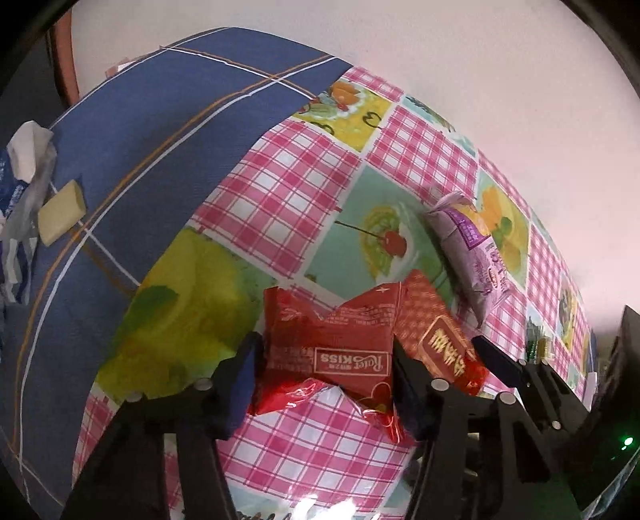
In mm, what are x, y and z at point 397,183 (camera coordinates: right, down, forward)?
(66, -77, 190)

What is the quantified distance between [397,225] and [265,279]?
0.105 metres

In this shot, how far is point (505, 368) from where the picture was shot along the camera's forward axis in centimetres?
12.8

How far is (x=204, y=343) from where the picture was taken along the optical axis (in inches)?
4.44

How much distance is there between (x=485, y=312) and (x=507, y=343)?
0.259 feet

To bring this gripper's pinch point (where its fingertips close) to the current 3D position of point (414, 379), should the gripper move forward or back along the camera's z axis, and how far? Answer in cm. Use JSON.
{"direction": "back", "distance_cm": 5.3}

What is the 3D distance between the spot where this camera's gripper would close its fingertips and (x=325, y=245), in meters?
0.057

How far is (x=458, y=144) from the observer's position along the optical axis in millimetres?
236

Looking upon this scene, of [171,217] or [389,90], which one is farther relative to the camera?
[389,90]

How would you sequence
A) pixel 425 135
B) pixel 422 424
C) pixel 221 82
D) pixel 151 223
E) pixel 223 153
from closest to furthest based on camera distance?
1. pixel 422 424
2. pixel 151 223
3. pixel 223 153
4. pixel 221 82
5. pixel 425 135

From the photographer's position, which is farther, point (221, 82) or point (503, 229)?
point (503, 229)

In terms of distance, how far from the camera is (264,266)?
13.5cm

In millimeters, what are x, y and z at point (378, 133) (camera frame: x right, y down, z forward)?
(58, -138, 206)

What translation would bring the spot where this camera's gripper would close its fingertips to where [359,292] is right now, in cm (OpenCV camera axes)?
(2.5, -2.4, 1.8)

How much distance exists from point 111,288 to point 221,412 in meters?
0.101

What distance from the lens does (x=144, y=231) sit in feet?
0.387

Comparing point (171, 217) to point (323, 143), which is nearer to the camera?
point (171, 217)

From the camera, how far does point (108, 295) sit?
10.1 cm

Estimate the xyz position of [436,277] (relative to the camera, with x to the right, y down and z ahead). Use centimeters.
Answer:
(9.0, 0.2, 17.4)

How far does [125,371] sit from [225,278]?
0.080 meters

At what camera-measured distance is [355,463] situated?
11.6 centimetres

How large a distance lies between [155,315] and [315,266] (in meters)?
0.096

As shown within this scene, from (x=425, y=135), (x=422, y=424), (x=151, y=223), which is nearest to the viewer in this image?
(x=422, y=424)

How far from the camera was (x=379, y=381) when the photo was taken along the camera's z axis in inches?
3.28

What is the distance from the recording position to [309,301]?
0.451ft

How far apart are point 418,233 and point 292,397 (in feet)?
0.489

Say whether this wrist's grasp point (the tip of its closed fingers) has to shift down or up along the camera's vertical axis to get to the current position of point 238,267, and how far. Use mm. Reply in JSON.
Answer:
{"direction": "up", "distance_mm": 39}
